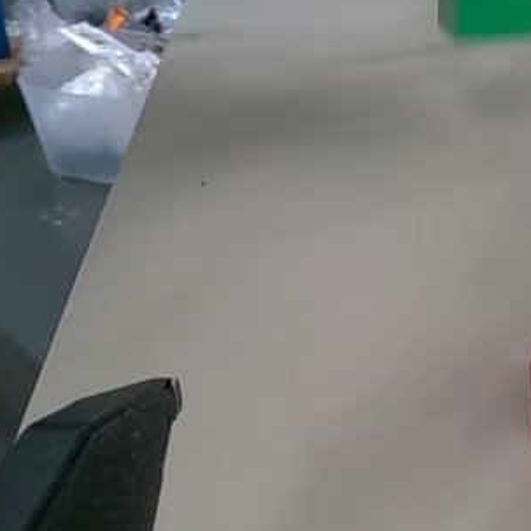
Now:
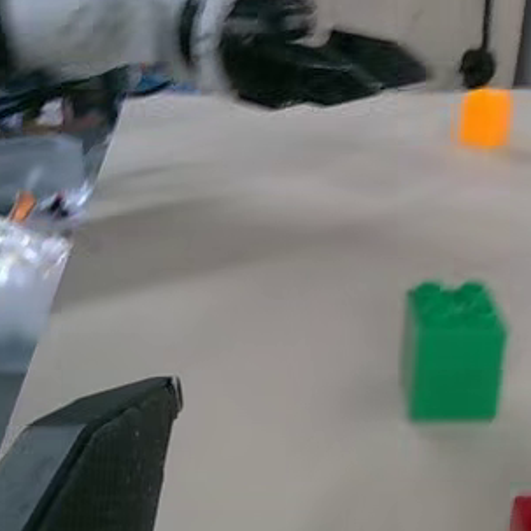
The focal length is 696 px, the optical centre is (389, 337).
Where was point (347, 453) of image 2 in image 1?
[414, 234]
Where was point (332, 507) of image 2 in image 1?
[394, 275]
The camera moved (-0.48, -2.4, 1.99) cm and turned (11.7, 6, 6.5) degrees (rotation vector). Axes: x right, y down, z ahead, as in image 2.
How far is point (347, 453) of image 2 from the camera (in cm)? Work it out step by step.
Same point in image 1: (414, 234)
Lens distortion: small
With the camera's turn undone = (414, 234) rotated by (-11.7, -6, -6.5) degrees = (337, 379)
Parallax in y = 379 - 453 = -74 px
Pixels from centre = 379 - 337 = 42 px
Depth = (focal length · move down - pixels from centre · move ahead) / parallax = (696 · (-2.4) - 42 · 1.99) / (-74) = (-1670.4 - 83.58) / (-74) = -1753.98 / (-74) = 23.7 cm
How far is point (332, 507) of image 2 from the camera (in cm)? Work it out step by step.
Same point in image 1: (394, 275)
Lens distortion: small
With the camera's turn undone = (394, 275) rotated by (-11.7, -6, -6.5) degrees = (322, 422)
Parallax in y = 422 - 507 = -85 px
Pixels from centre = 422 - 337 = 85 px
Depth = (focal length · move down - pixels from centre · move ahead) / parallax = (696 · (-2.4) - 85 · 1.99) / (-85) = (-1670.4 - 169.15) / (-85) = -1839.55 / (-85) = 21.6 cm
